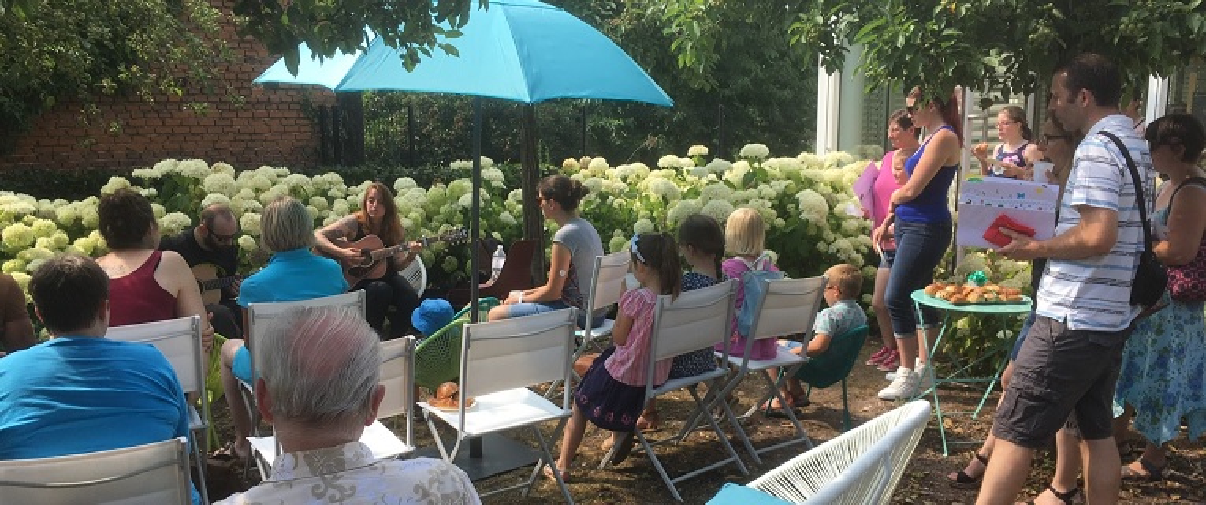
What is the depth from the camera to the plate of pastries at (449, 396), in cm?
366.8
